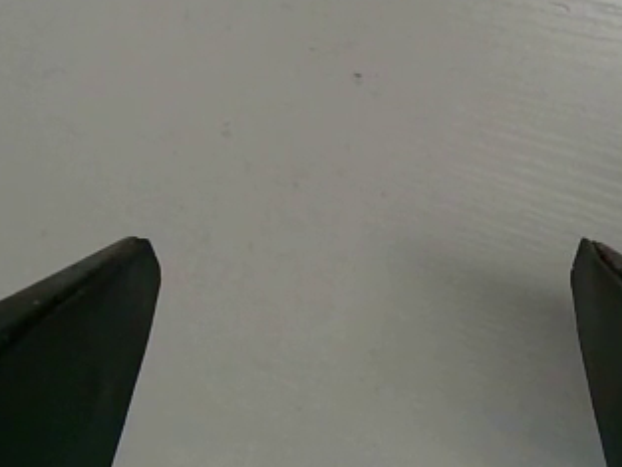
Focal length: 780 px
Say which is nearer to the lens: the spot at pixel (x=279, y=193) or the spot at pixel (x=517, y=12).
=> the spot at pixel (x=517, y=12)
Checking: how far is the spot at pixel (x=285, y=150) from my camera right now?
=> 324 mm
Quick one: depth of the spot at pixel (x=547, y=448)?
=> 280 mm
I'd like to know the distance between the spot at pixel (x=517, y=12) and the spot at pixel (x=285, y=150).
=> 112 mm
what depth is the spot at pixel (x=259, y=322) at
=> 347 mm
